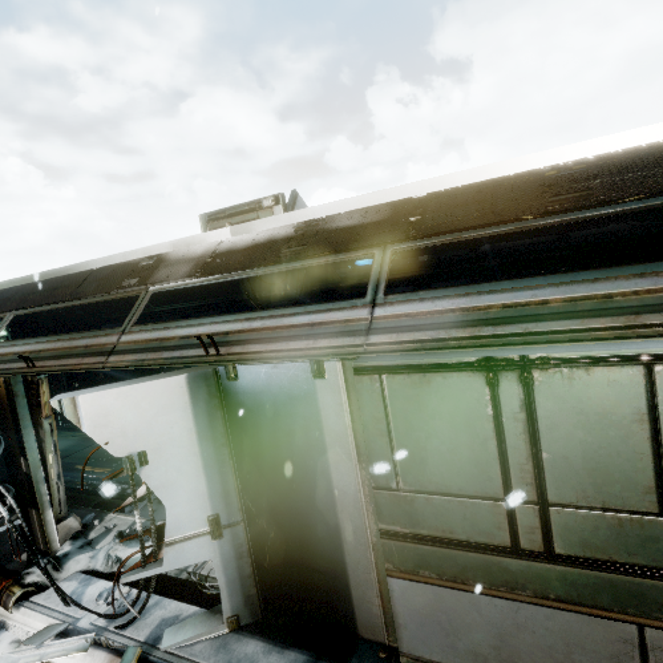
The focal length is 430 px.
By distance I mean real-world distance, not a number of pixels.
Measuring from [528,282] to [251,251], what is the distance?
14.7 feet

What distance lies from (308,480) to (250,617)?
5.65 ft

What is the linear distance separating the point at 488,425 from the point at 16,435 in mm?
6618

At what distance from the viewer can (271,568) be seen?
4.61 m

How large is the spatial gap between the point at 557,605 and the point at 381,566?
1427mm

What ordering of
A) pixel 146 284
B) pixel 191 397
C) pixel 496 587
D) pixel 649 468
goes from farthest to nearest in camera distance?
pixel 146 284, pixel 191 397, pixel 496 587, pixel 649 468

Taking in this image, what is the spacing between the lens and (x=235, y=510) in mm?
4494

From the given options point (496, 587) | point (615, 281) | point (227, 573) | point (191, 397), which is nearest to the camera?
point (615, 281)

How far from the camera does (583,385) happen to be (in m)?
2.75

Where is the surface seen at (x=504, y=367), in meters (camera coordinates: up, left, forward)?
(-0.24, -1.20, 2.95)

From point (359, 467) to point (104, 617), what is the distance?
12.1 feet

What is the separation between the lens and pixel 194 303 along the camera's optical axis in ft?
45.6

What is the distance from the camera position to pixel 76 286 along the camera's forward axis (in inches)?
351

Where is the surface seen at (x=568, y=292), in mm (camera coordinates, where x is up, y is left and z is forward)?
(303, -1799, 3165)

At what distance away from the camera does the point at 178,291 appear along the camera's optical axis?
44.3ft

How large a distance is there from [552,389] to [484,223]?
2530mm

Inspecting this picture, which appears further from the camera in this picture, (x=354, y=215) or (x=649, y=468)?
(x=354, y=215)

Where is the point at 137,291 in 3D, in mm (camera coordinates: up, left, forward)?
(602, 2796, 6196)

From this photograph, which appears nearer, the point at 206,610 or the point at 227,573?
the point at 227,573

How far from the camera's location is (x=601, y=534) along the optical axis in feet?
9.53

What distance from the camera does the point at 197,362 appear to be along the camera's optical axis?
4671 mm

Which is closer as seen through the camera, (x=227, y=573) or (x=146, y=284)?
(x=227, y=573)

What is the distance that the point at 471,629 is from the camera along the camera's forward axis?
11.5 ft
